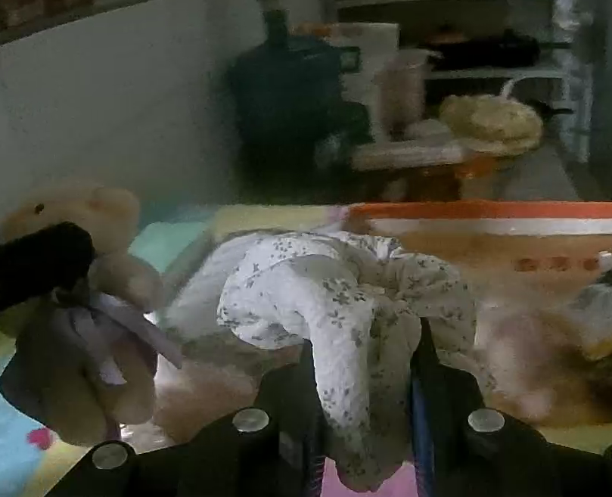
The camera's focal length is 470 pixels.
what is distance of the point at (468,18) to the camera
The depth is 184.4 cm.

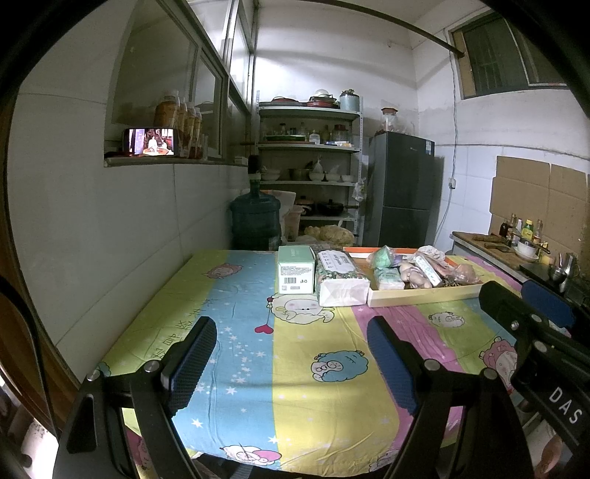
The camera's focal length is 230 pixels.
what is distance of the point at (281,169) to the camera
The depth is 222.0 cm.

